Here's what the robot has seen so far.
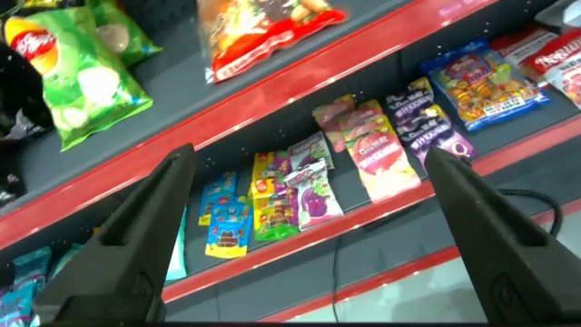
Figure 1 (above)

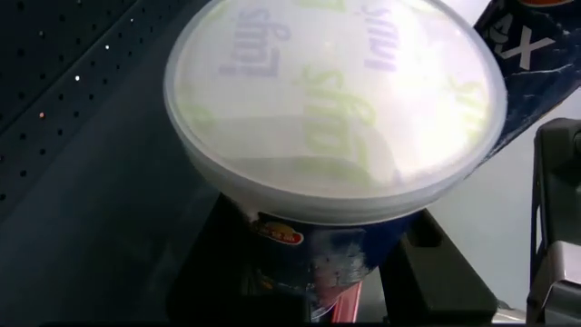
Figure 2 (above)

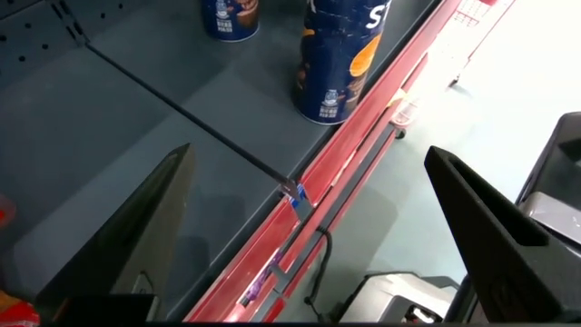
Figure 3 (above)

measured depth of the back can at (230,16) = 12.8 in
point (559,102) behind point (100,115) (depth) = 54.7 in
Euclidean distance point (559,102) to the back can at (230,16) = 82.2 in
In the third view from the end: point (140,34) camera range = 19.8 in
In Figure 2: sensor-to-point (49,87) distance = 11.1 in
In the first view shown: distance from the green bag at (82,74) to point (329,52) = 13.0 in
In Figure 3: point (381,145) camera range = 52.2 in
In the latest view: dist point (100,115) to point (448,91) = 69.2 in
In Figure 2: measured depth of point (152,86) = 13.8 in
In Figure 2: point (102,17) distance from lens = 12.6 in
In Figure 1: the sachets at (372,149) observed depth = 26.8 in
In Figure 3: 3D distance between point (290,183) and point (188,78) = 6.5 in
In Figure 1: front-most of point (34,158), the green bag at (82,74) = the green bag at (82,74)
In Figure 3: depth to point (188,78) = 12.7 in
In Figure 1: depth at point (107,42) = 18.8 in
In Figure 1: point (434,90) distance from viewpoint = 28.5 in
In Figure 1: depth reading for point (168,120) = 15.0 in
